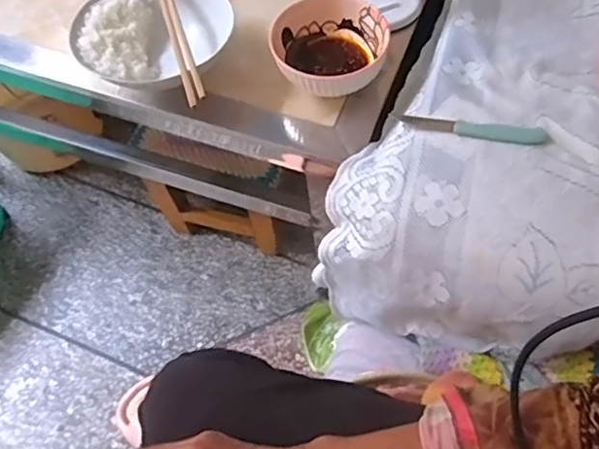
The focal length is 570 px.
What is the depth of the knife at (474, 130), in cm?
52.2
